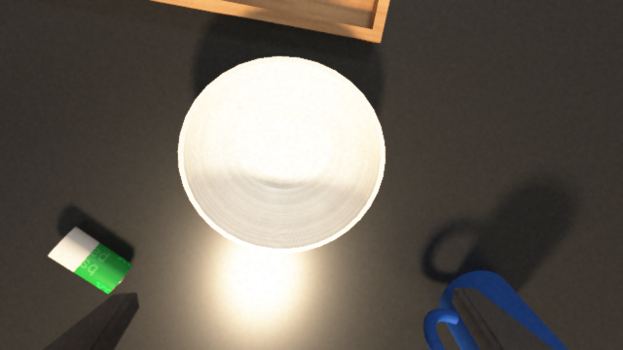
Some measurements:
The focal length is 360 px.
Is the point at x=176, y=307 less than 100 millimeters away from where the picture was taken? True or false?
False.

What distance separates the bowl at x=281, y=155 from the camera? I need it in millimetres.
Estimated at 266 millimeters.

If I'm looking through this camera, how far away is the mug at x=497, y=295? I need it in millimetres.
About 290 millimeters.

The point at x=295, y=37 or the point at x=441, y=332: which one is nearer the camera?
The point at x=295, y=37 is closest.

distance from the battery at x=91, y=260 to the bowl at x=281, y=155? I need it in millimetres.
My estimate is 158 millimeters.

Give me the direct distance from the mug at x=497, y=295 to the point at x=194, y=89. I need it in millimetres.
278 millimeters

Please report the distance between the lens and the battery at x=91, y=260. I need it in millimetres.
264 millimeters from the camera.

